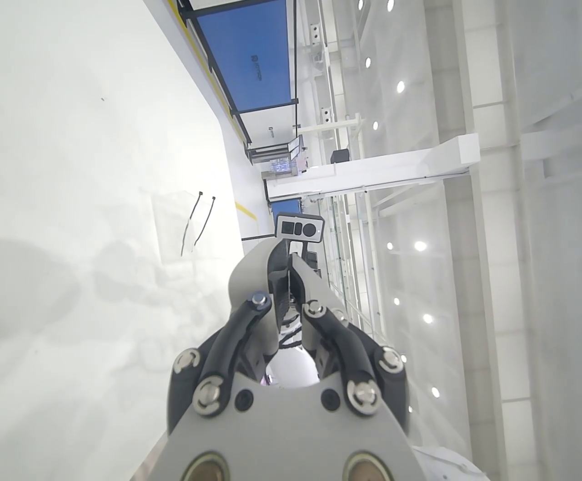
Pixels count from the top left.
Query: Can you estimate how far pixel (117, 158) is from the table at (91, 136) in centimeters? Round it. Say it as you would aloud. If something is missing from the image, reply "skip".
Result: three centimetres
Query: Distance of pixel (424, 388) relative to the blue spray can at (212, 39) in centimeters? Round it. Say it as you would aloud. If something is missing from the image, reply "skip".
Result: skip
